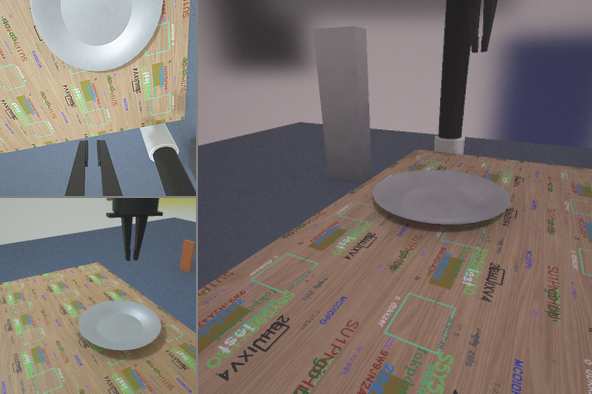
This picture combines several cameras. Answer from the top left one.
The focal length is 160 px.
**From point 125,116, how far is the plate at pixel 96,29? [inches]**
9.3 in

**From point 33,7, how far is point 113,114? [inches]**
11.7 in

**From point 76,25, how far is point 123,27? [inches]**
3.6 in

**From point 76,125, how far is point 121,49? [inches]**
9.6 in

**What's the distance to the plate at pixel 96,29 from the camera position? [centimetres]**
31.3 cm

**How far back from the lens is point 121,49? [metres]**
0.326 m

